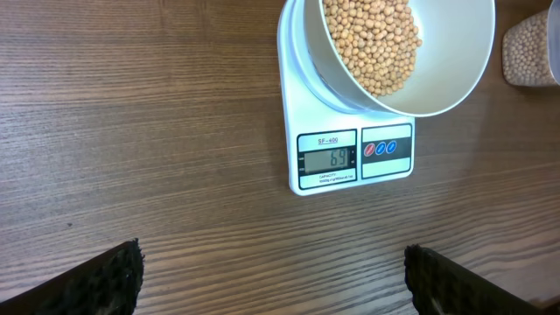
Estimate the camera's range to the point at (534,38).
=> 34.5 cm
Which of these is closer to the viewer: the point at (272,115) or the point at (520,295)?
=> the point at (272,115)
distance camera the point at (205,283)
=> 26.5 cm
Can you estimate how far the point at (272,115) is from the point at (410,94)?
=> 13.2 cm
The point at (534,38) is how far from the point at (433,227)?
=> 26.1 cm
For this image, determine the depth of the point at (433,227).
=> 35.7 cm
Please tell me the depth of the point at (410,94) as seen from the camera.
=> 26.4 cm
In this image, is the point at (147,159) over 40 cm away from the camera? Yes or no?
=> no
